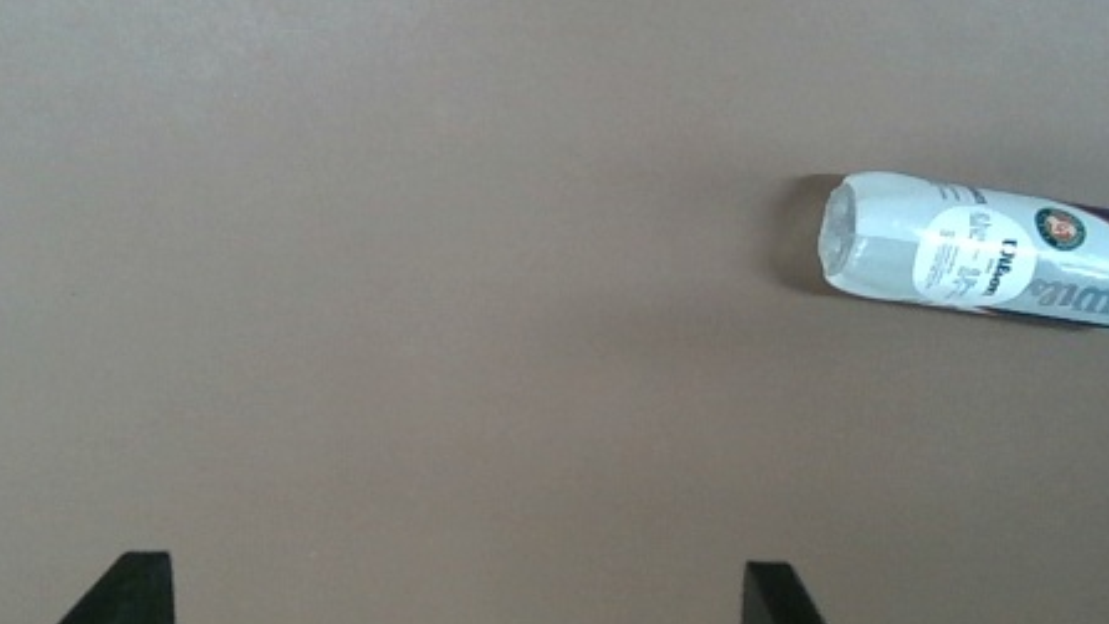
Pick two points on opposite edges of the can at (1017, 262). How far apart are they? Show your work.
Actual size ≈ 6.8 cm
Edge pixels: (1010, 312), (1028, 197)
Size in pixels = √((1028 − 1010)² + (312 − 197)²) = 116 px
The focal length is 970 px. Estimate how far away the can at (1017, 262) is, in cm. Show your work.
Depth = focal length × actual size ÷ size in pixels = 970 × 6.8 ÷ 116 = 56.9 cm
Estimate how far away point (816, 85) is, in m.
0.602
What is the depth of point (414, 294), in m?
0.624
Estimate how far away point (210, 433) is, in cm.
64.0
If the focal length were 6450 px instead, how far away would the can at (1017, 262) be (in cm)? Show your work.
Depth = focal length × actual size ÷ size in pixels = 6450 × 6.8 ÷ 116 = 378.1 cm
